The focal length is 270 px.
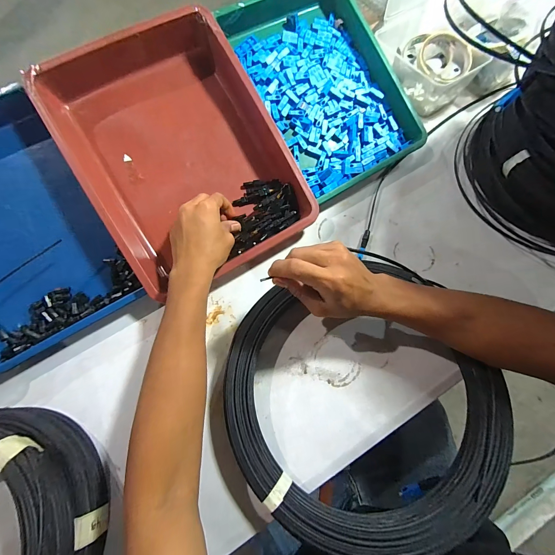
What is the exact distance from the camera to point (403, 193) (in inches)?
17.31

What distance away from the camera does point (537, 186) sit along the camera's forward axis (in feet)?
1.11

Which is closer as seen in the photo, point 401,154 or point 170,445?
point 170,445

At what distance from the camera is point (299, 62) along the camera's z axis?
0.44m

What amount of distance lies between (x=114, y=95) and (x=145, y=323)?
0.34 m

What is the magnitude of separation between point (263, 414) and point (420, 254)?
1.036 feet

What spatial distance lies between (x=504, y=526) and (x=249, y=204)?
111.0 cm

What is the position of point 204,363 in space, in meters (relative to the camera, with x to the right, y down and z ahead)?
(-0.083, 0.100, 0.316)

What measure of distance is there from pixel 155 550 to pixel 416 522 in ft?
0.78

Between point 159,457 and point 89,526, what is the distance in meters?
0.13

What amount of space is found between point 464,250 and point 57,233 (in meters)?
0.59

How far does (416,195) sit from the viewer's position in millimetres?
436

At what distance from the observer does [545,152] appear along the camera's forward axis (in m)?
0.31

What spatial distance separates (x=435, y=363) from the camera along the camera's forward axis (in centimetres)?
34.2

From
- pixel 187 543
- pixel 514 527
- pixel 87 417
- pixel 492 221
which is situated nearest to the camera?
pixel 187 543

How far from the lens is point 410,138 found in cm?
45.2

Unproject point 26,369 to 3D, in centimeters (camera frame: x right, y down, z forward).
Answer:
(-34.6, 12.8, 38.6)

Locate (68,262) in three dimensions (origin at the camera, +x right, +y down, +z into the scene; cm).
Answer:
(-30.0, -2.2, 40.0)

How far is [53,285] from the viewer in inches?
15.75

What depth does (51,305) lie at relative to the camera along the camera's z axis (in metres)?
0.40

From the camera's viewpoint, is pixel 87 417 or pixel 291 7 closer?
pixel 87 417

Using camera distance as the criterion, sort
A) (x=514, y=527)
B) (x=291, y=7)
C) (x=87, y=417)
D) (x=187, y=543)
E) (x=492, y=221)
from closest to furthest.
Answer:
(x=187, y=543)
(x=87, y=417)
(x=492, y=221)
(x=291, y=7)
(x=514, y=527)

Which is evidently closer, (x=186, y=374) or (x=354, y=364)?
(x=186, y=374)
